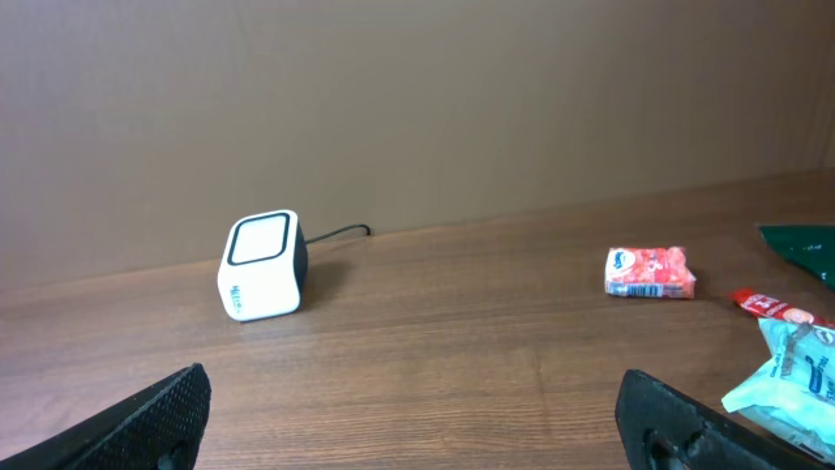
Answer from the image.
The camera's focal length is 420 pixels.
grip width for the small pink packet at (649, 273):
0.048 m
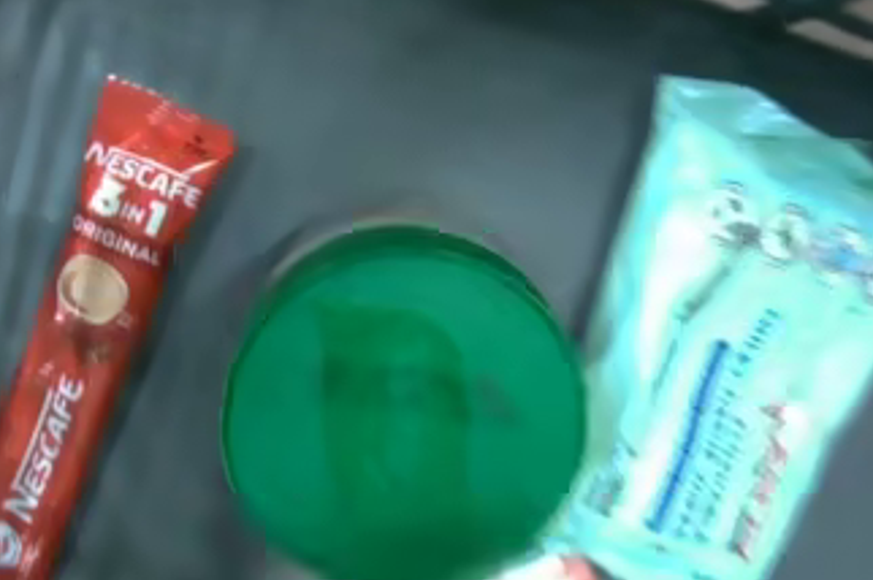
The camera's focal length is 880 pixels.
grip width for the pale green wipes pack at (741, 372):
0.076 m
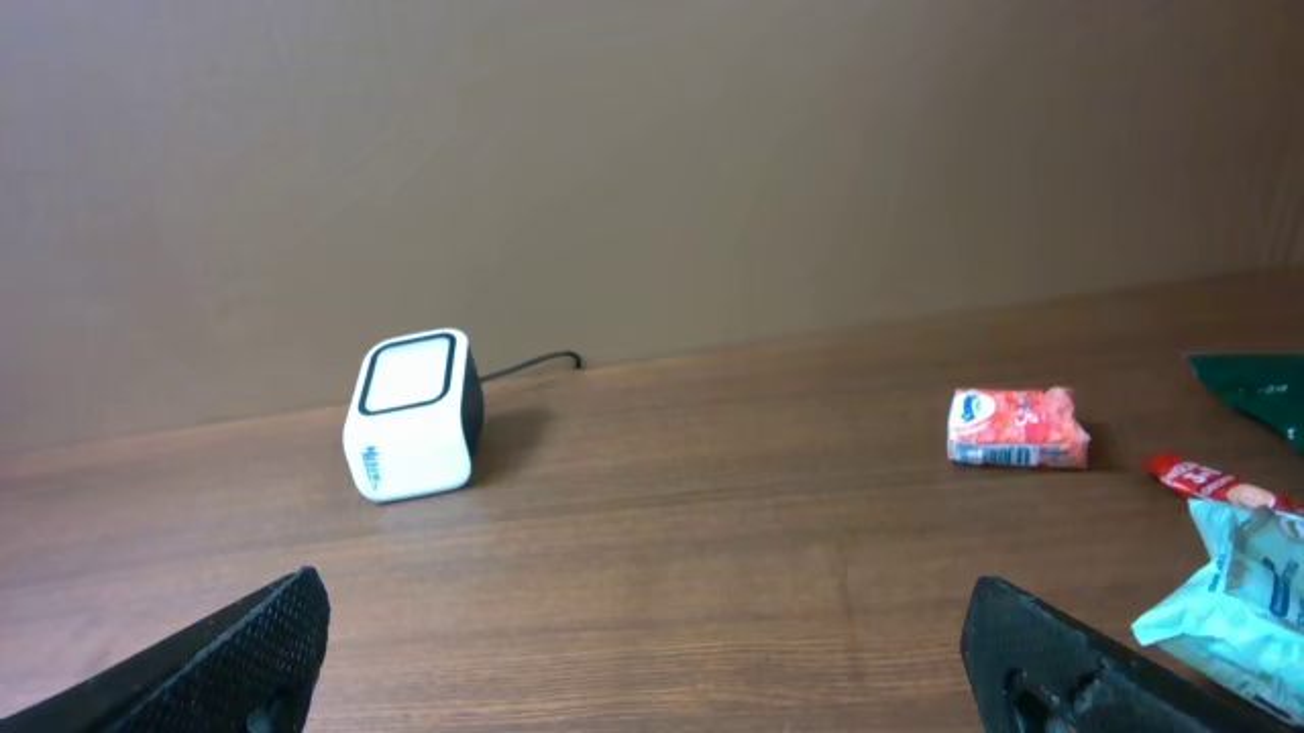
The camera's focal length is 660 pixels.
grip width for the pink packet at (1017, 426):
0.049 m
